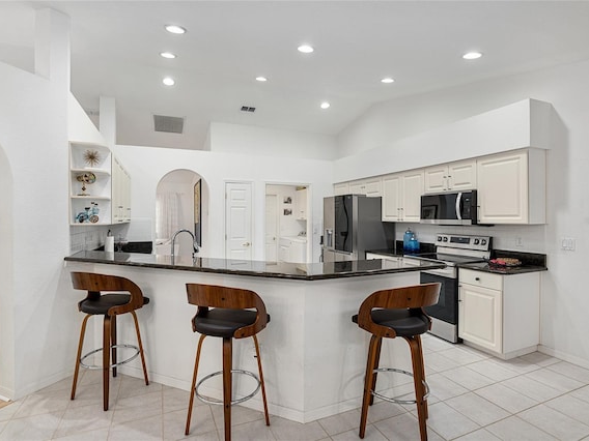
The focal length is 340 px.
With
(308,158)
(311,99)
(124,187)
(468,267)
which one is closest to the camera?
(468,267)

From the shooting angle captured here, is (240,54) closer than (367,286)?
No

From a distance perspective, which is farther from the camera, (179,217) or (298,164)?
(179,217)

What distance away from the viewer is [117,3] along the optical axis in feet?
8.95

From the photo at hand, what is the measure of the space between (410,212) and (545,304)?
184 centimetres

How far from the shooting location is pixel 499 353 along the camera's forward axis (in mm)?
3300

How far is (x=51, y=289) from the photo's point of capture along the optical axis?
2786 mm

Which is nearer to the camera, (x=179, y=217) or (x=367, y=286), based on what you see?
(x=367, y=286)

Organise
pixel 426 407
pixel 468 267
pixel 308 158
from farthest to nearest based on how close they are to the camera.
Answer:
pixel 308 158 > pixel 468 267 > pixel 426 407

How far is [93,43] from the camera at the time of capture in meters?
3.52

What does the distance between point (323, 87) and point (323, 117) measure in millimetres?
1488

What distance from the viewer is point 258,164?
6014mm

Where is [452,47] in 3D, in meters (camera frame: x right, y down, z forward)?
(1.51, -1.66, 3.29)

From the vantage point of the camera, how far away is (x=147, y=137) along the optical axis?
23.0 ft

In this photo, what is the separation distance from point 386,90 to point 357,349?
3.81 metres

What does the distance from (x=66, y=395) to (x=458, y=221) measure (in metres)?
4.05

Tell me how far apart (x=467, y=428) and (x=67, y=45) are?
4.24 metres

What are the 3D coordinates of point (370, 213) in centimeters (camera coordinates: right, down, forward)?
(116, -10, 523)

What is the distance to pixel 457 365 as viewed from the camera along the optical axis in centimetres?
319

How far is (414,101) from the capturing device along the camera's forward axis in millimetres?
5109

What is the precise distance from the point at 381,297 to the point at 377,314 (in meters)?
0.25

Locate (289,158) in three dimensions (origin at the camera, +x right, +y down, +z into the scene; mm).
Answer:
(-86, -1117, 6210)

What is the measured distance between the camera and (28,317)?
2.62 metres
